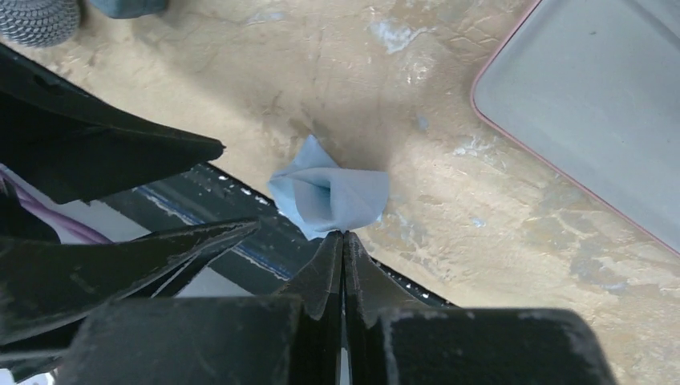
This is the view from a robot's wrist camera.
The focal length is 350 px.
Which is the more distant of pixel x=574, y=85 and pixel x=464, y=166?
That's pixel x=464, y=166.
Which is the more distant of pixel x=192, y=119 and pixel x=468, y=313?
That's pixel x=192, y=119.
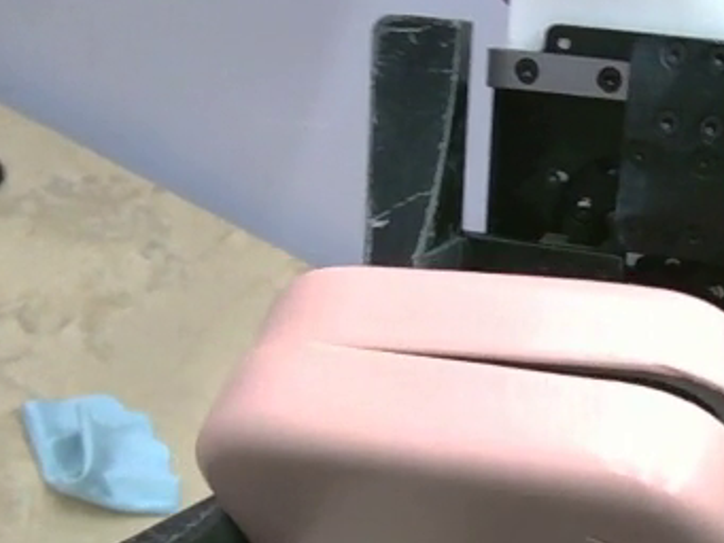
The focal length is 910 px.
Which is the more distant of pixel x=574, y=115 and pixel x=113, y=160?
That's pixel x=113, y=160.
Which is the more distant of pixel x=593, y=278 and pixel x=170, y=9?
That's pixel x=170, y=9.
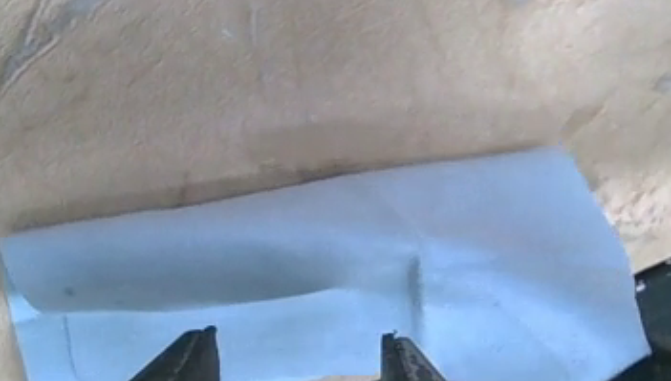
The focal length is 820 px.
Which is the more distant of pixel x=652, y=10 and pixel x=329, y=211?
That's pixel x=652, y=10.
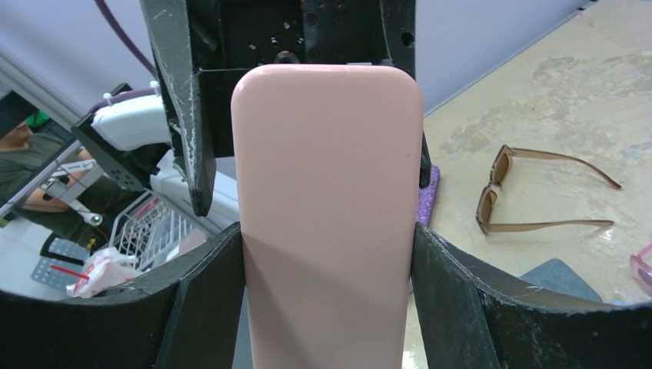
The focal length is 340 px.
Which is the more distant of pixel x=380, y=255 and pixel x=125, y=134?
That's pixel x=125, y=134.
